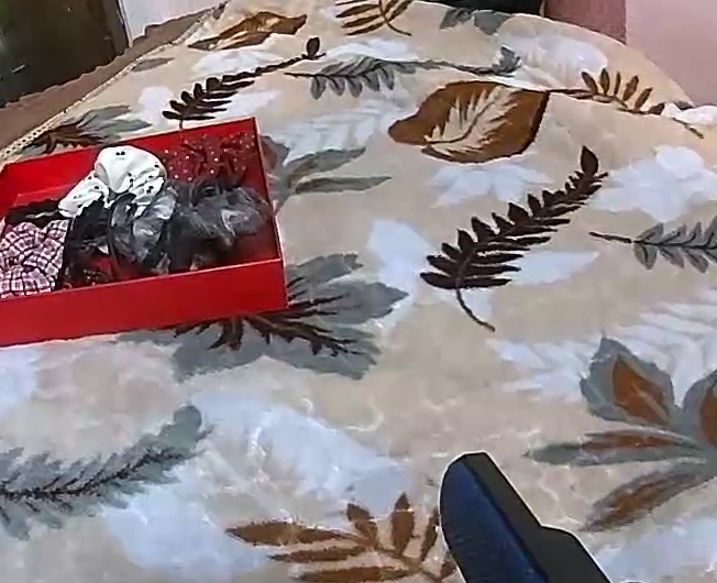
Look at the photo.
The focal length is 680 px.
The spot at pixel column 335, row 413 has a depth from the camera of 33.5cm.
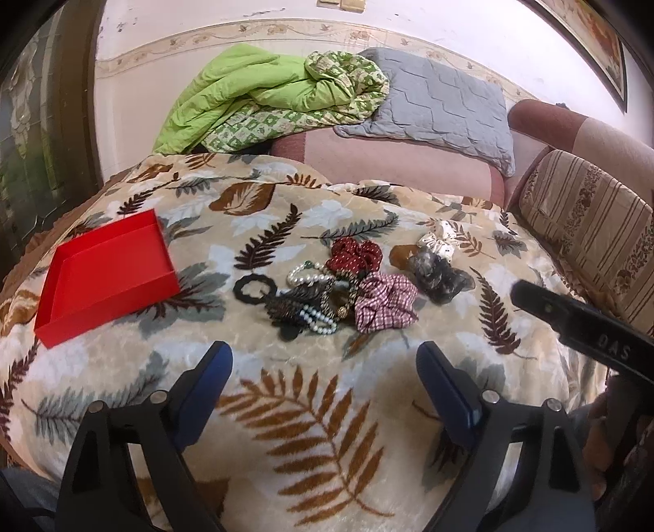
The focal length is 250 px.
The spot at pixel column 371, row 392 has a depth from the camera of 21.5cm.
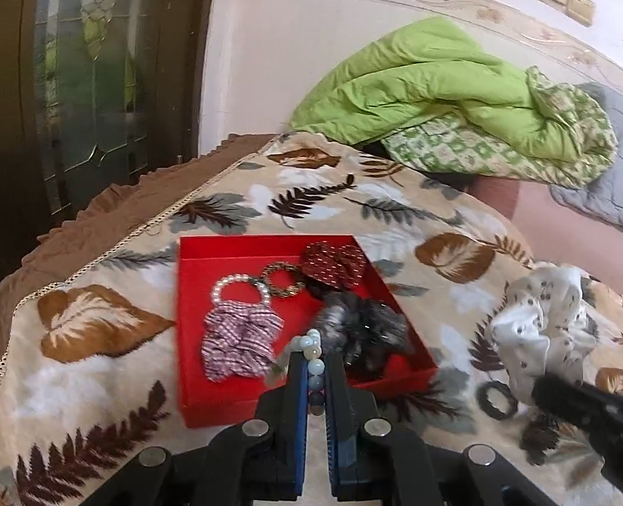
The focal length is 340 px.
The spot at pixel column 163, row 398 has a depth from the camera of 24.6cm.
